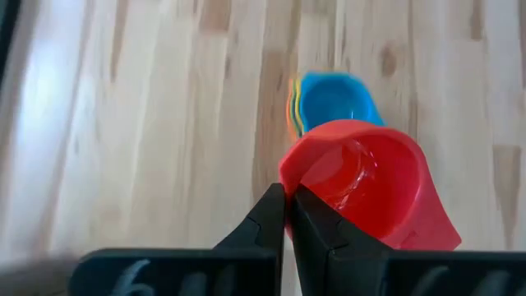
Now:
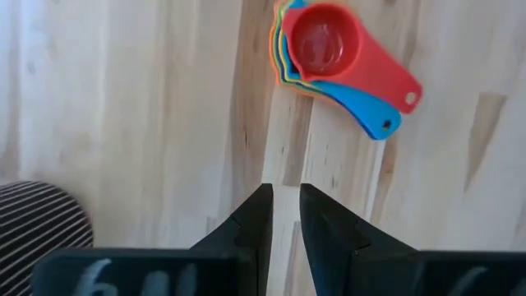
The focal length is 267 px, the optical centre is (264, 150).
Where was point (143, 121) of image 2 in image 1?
[170, 189]
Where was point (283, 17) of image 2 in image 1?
[297, 89]
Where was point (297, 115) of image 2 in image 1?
hidden
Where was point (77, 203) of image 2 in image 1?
hidden
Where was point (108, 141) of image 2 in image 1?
[136, 210]
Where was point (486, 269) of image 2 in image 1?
on the gripper
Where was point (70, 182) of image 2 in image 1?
hidden
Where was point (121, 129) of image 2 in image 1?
[149, 198]
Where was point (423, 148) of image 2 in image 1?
[449, 203]
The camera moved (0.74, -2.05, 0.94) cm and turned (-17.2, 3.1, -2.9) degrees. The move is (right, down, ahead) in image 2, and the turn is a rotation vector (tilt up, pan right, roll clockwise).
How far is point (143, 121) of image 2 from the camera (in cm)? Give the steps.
Match in image 1: (170, 189)
Lens distortion: small
With the camera's turn undone = (170, 189) rotated by (17.2, -3.1, 2.9) degrees = (153, 103)
Disparity in y = 103 - 121 = -18 px
Pixels from centre = 103 - 150 = -47 px
Depth = (focal length * move down - pixels from centre * move ahead) / disparity = (267 * (-2.05) - (-47) * 0.94) / (-18) = (-547.35 - (-44.18)) / (-18) = -503.17 / (-18) = 28.0 cm
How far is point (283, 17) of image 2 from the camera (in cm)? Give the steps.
Match in image 1: (297, 89)
Lens distortion: small
With the camera's turn undone = (297, 89) rotated by (17.2, -3.1, 2.9) degrees = (291, -2)
Disparity in y = -2 - 17 = -19 px
Pixels from centre = -2 - 150 = -152 px
Depth = (focal length * move down - pixels from centre * move ahead) / disparity = (267 * (-2.05) - (-152) * 0.94) / (-19) = (-547.35 - (-142.88)) / (-19) = -404.47 / (-19) = 21.3 cm
